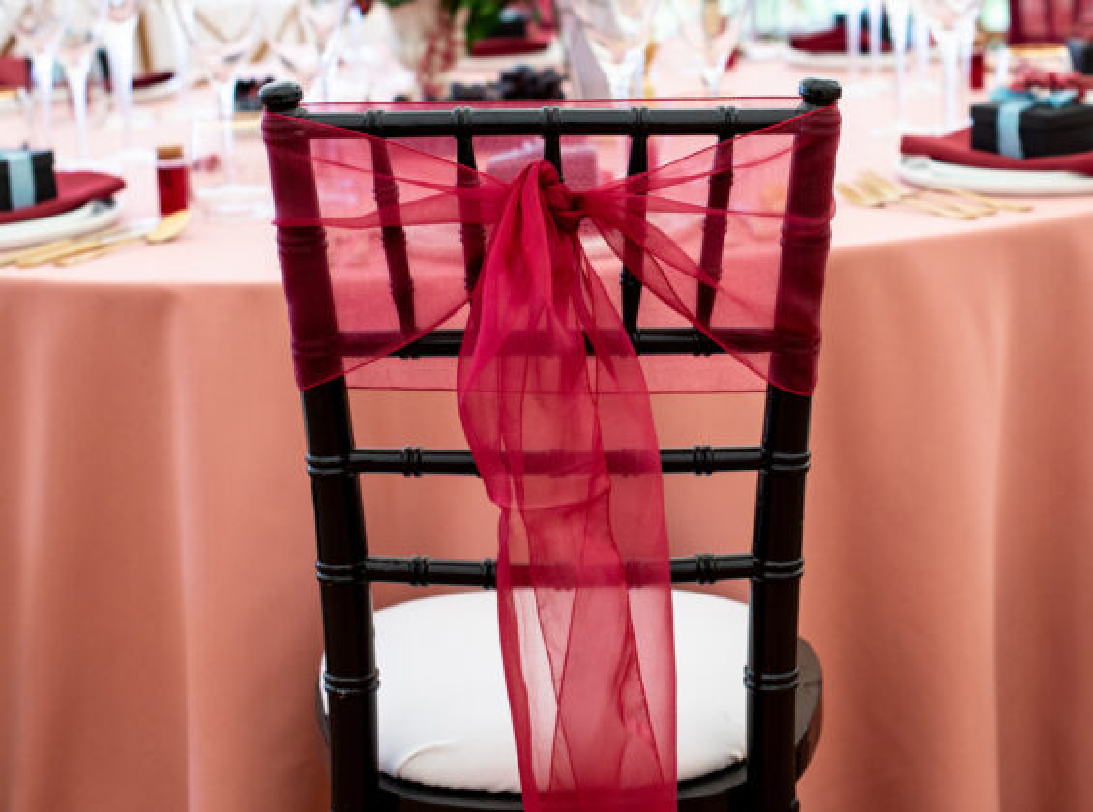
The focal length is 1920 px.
<question>Depth-wise, which is further back, the chair crossbar at x=554, y=122 or the white seat cushion?</question>
<answer>The white seat cushion</answer>
<question>What's the spatial distance between the sash knot at x=560, y=200 and the white seat cushion at x=474, y=698? I need it in feet.</question>
<answer>Approx. 1.4 ft</answer>
<question>how far away is the chair crossbar at x=554, y=122 from the point at x=55, y=486
I need it in feet.</question>
<answer>Approx. 2.1 ft</answer>
<question>How far into the scene is the point at x=236, y=370, counting from the camera? I need it in feet.</question>
<answer>Approx. 5.4 ft</answer>
<question>Looking at this photo, is the point at x=55, y=486 or the point at x=364, y=192 farther from where the picture was taken?</question>
<answer>The point at x=55, y=486</answer>
<question>Please give distance of the point at x=236, y=370 from the point at x=645, y=246. I need it in feet.</question>
<answer>Approx. 1.5 ft</answer>
<question>How far is the sash knot from me, looking through this camera? I need it in feet.</question>
<answer>Approx. 4.5 ft</answer>
<question>Estimate the camera's range to the point at x=645, y=246. I need it in feet.</question>
<answer>Approx. 4.5 ft</answer>
